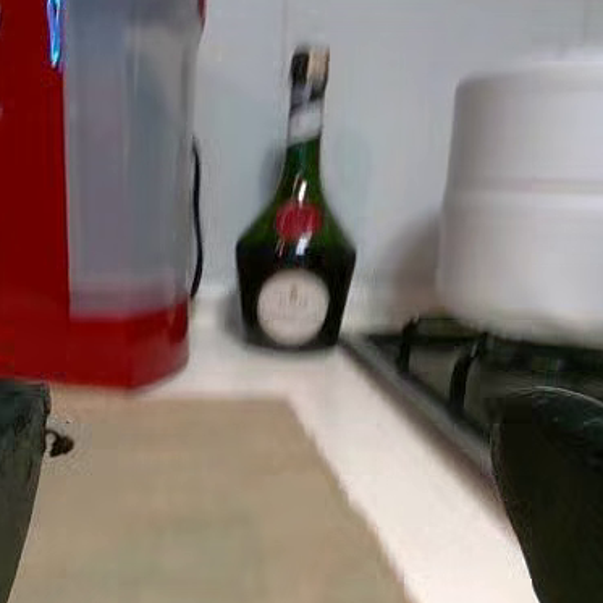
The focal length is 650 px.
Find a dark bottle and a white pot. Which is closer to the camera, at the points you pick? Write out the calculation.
Dark bottle: pixel (295, 256), depth ≈ 51.0 cm
White pot: pixel (589, 231), depth ≈ 38.7 cm
Depths: 38.7 < 51.0
Closer: white pot
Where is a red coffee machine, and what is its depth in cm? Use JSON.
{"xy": [54, 62], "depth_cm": 37.0}
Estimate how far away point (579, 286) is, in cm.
39.4
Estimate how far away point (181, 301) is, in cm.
46.6
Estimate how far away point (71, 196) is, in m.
0.390
